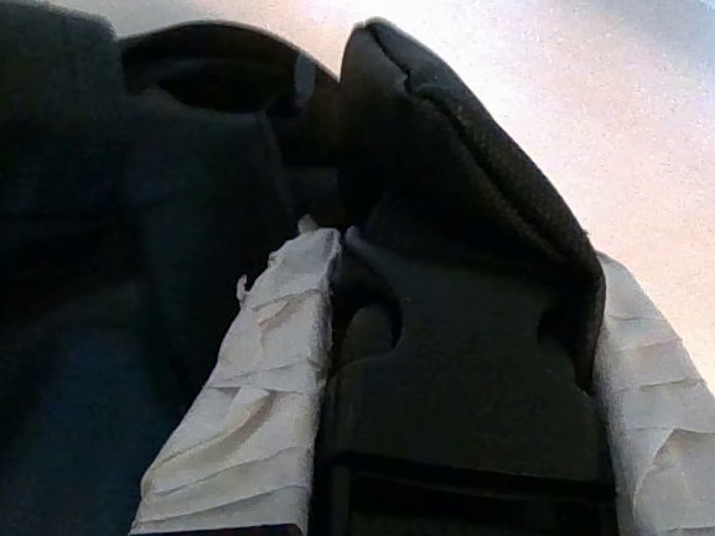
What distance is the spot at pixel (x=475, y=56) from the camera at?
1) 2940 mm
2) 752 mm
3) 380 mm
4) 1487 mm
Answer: 3
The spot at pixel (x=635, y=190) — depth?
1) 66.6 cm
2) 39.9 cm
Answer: 2
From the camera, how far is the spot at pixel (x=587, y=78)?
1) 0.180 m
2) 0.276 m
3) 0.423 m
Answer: 3
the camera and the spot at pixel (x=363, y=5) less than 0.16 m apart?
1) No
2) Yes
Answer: 1
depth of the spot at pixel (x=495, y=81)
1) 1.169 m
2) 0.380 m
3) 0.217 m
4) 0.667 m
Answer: 2
